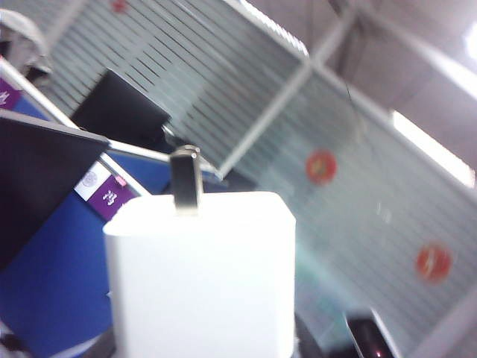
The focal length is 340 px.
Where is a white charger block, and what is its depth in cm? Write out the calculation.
Position in the image: (203, 283)
Opposite edges: (109, 274), (294, 274)
Size in pixels = 294 - 109 = 185 px
Actual size ≈ 4.8 cm
Distance = focal length × actual size / size in pixels = 340 × 4.8 / 185 = 8.8 cm
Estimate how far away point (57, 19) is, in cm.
195.5
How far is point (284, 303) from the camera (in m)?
0.088
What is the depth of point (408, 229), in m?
1.556
